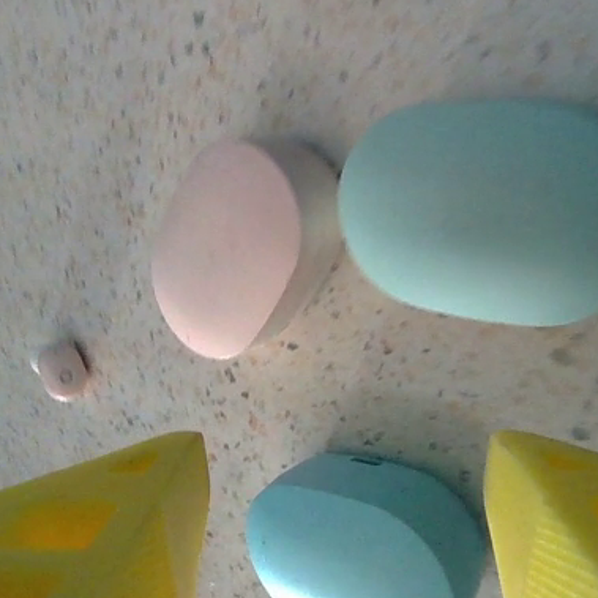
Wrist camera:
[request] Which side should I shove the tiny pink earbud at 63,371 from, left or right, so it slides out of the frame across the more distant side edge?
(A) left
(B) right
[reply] A
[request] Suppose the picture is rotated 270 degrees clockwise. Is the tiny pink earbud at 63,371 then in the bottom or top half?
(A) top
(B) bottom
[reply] B
